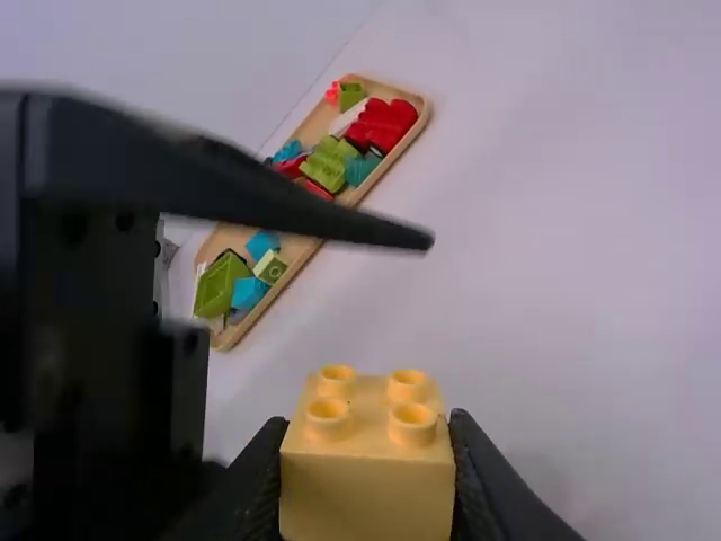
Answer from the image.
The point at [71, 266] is 24cm above the work surface.
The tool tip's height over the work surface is 18cm.
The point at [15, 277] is 24cm above the work surface.
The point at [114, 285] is 22cm above the work surface.
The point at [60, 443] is 22cm above the work surface.
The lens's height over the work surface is 25cm.
